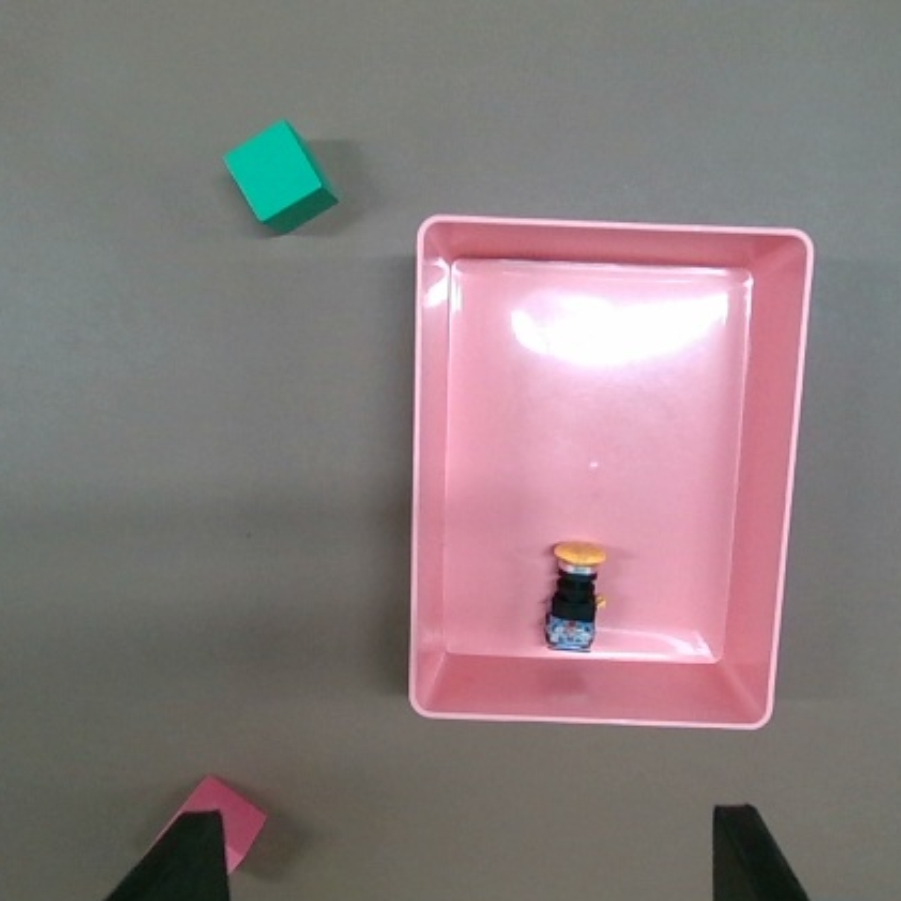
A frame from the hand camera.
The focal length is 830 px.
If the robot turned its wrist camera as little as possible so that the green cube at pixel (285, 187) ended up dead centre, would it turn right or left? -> Left.
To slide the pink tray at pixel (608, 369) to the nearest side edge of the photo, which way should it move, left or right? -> Right.
